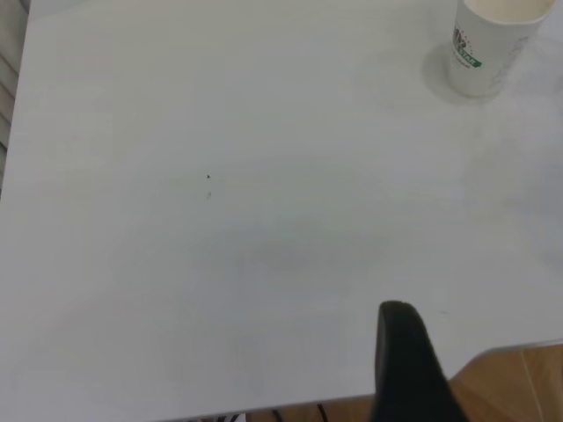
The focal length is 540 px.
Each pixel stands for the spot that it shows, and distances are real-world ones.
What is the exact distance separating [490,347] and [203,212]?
291 mm

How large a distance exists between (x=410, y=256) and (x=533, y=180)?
0.485 feet

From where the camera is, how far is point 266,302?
0.492 m

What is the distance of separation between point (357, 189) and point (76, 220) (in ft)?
0.927

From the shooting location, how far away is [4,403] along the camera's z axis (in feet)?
1.528

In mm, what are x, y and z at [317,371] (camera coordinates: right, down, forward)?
(25, 132, 462)

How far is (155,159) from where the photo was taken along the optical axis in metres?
0.568

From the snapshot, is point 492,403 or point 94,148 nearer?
point 94,148

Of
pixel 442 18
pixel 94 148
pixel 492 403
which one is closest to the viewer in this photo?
pixel 94 148

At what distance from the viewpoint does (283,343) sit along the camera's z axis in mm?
474

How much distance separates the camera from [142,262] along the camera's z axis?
0.517 metres

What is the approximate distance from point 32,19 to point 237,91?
28.5 centimetres

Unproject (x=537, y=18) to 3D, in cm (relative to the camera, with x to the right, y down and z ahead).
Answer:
(22.8, -18.3, 49.8)

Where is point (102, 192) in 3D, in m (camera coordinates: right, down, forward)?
(-0.189, -0.025, 0.554)

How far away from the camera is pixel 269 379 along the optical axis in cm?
46.1

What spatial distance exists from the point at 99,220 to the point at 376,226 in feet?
0.899

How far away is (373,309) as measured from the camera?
0.482m

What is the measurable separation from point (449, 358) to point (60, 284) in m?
0.359

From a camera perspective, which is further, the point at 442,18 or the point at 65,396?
the point at 442,18

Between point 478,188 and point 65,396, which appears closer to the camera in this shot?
point 65,396

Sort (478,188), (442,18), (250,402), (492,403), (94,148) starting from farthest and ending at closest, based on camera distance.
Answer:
(492,403) > (442,18) > (94,148) > (478,188) > (250,402)

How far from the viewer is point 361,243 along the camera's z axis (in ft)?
1.682

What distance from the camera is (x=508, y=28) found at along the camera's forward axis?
47.0 centimetres
